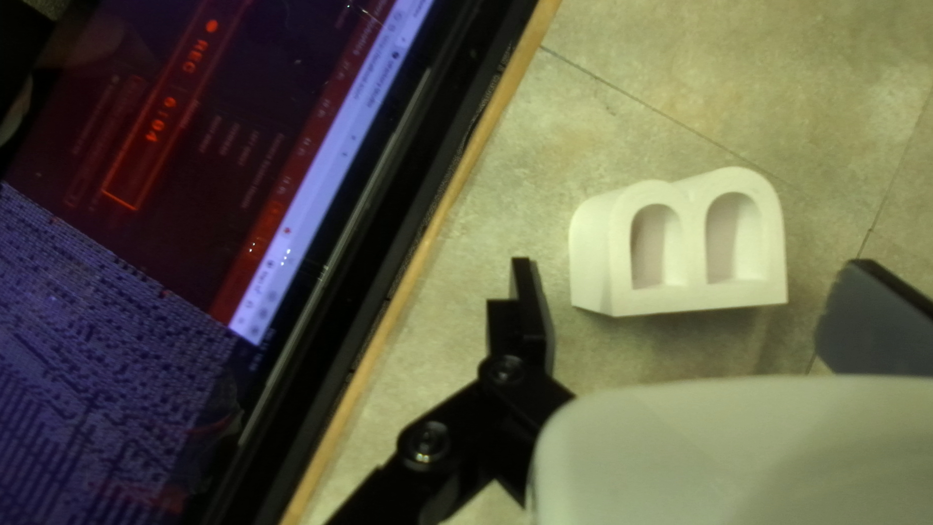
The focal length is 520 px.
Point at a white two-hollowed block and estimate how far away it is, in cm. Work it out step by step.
Pixel: (603, 253)
Edges: (671, 183), (681, 310)
Size in pixels = √((681 - 671)² + (310 - 183)²) = 127 px
Real size ≈ 4.3 cm
Distance from the camera = focal length · real size / size in pixels = 520 · 4.3 / 127 = 17.6 cm
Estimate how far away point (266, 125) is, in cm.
20.3
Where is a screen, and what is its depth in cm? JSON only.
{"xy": [194, 146], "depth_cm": 21.3}
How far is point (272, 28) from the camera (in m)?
0.213
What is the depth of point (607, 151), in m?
0.215
